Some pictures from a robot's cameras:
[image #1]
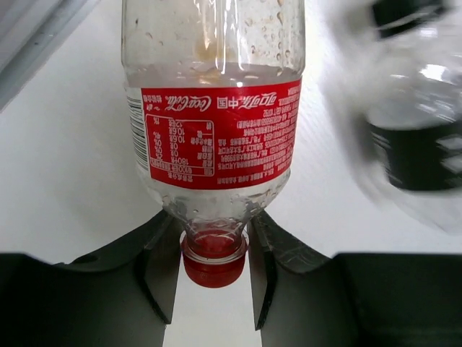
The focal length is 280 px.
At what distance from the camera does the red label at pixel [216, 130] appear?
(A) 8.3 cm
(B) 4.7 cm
A
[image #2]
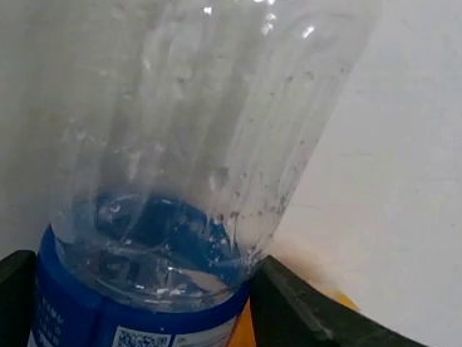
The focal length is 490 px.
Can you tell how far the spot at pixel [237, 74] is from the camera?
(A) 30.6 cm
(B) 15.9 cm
B
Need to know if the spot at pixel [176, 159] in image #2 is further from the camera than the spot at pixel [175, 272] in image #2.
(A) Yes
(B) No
A
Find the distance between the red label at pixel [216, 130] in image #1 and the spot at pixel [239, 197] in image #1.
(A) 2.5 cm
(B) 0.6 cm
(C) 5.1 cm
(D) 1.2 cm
A
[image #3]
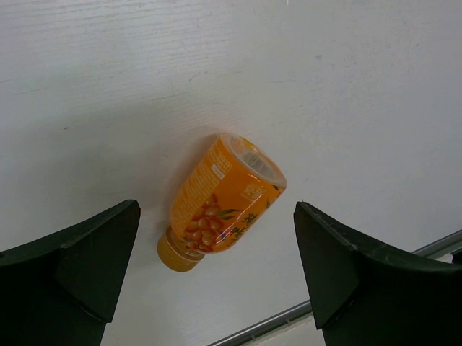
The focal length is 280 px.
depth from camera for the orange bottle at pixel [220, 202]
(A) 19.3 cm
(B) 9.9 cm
A
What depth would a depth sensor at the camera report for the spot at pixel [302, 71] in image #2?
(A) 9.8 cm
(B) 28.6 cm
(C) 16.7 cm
C
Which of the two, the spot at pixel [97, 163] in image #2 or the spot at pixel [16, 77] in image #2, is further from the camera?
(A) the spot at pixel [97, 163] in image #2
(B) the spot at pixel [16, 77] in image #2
A
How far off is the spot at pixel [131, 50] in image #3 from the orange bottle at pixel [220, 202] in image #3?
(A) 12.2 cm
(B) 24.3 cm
A
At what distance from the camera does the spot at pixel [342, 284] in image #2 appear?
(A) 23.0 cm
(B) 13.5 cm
A
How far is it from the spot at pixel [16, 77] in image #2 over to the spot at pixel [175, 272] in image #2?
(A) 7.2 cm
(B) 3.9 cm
A
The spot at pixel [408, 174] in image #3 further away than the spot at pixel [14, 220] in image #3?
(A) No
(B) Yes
B
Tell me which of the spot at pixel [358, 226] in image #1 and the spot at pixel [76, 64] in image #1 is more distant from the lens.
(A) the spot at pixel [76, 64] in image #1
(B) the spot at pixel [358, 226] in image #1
B
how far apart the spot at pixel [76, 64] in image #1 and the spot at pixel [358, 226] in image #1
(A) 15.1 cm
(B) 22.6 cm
B
